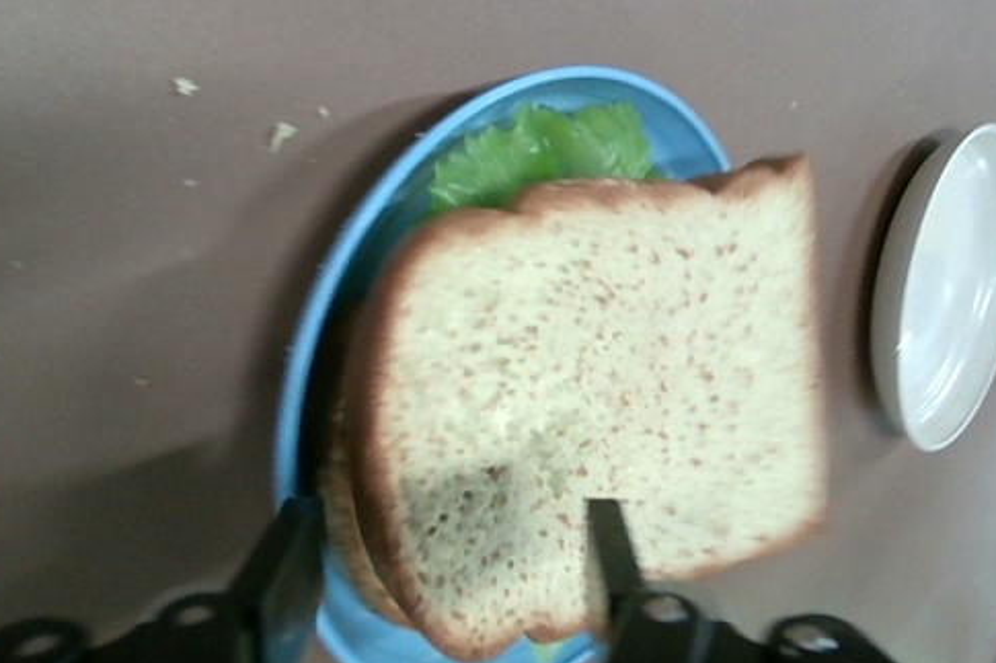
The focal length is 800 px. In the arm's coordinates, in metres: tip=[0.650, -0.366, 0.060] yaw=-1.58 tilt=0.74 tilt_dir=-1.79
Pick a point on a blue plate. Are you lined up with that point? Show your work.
Blue plate: at (380, 653)
Spot straight below the gripper: (408, 505)
Offset right in the picture ≈ 0.012 m (as if seen from straight overhead; perspective puts the point's pixel left of the landing spot)
Offset up in the picture ≈ -0.069 m
Picture right, in the arm's axes = (cos(yaw), sin(yaw)) = (cos(-1.58), sin(-1.58)) = (-0.009, -1.000)
Picture up, in the arm's axes = (-sin(yaw), cos(yaw)) = (1.000, -0.009)
Move = offset right · picture right + offset up · picture up = 0.012 · (-0.009, -1.000) + (-0.069) · (1.000, -0.009) = (-0.069, -0.011) m
New position = tip + move = (0.650, -0.366) + (-0.069, -0.011) = (0.581, -0.377) m
Length of the move = √((-0.069)² + (-0.011)²) = 0.070 m
Lined up (within 0.02 m)? 0.070 ≥ 0.02, so no
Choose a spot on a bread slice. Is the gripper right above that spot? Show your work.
Bread slice: at (604, 339)
Spot straight below the gripper: (408, 505)
Offset right in the picture ≈ 0.057 m
Offset up in the picture ≈ 0.027 m
Picture right, in the arm's axes = (cos(yaw), sin(yaw)) = (cos(-1.58), sin(-1.58)) = (-0.009, -1.000)
Picture up, in the arm's axes = (-sin(yaw), cos(yaw)) = (1.000, -0.009)
Move = offset right · picture right + offset up · picture up = 0.057 · (-0.009, -1.000) + 0.027 · (1.000, -0.009) = (0.026, -0.057) m
New position = tip + move = (0.650, -0.366) + (0.026, -0.057) = (0.676, -0.423) m
Length of the move = √(0.026² + (-0.057)²) = 0.063 m
Lined up (within 0.02 m)? 0.063 ≥ 0.02, so no
